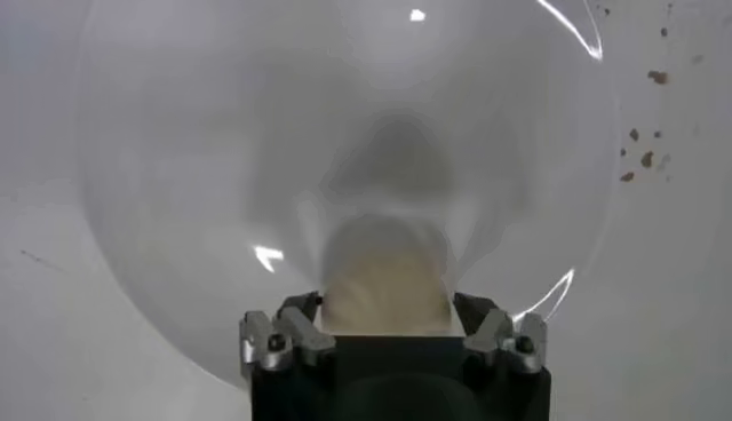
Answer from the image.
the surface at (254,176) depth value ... 0.233 m.
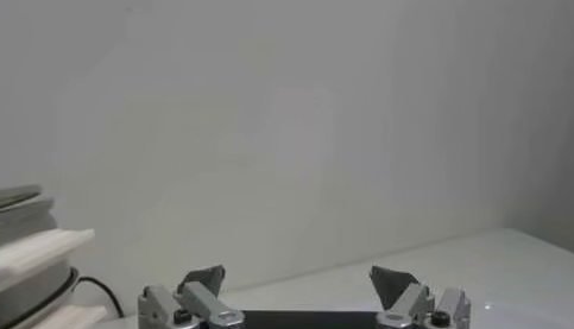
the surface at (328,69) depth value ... 0.587 m.
